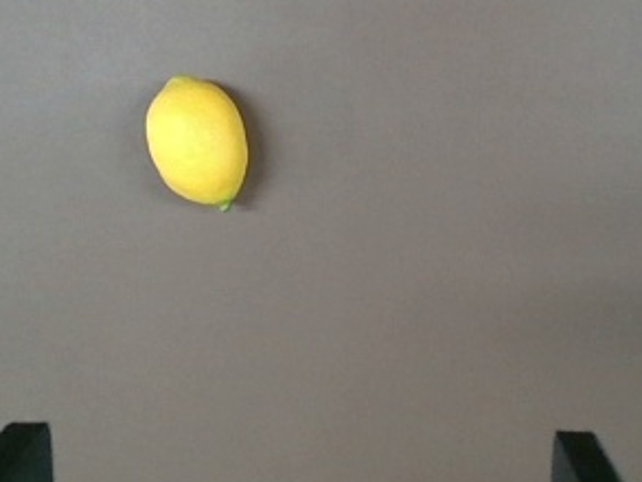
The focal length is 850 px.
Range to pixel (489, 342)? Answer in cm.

60.5

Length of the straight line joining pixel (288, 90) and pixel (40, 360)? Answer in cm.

26.4

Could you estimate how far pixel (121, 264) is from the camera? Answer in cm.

61.5

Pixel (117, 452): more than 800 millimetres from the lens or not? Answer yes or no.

No

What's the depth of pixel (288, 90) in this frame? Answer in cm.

58.7

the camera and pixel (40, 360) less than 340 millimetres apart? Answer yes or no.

No

